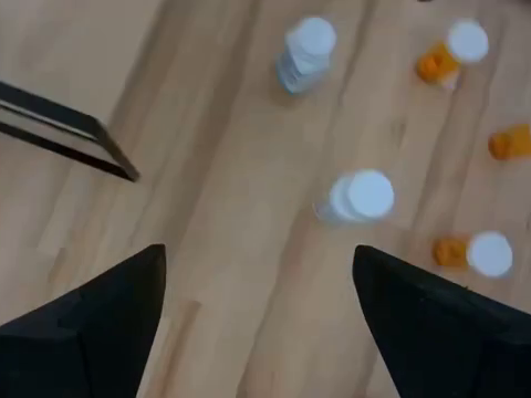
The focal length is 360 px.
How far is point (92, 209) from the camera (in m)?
0.387
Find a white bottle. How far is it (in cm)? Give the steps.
Location: (311, 39)
Endpoints: (286, 49), (329, 63)
Size in pixels = sqrt((329 - 286)^2 + (63 - 49)^2) = 45 px
True size ≈ 4.6 cm
Distance = focal length * true size / size in pixels = 360 * 4.6 / 45 = 36.8 cm
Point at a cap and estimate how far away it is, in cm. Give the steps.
Location: (490, 258)
Endpoints: (490, 231), (490, 276)
Size in pixels = 276 - 231 = 45 px
True size ≈ 4.6 cm
Distance = focal length * true size / size in pixels = 360 * 4.6 / 45 = 36.8 cm
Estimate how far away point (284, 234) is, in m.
0.409
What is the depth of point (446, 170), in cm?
43.9
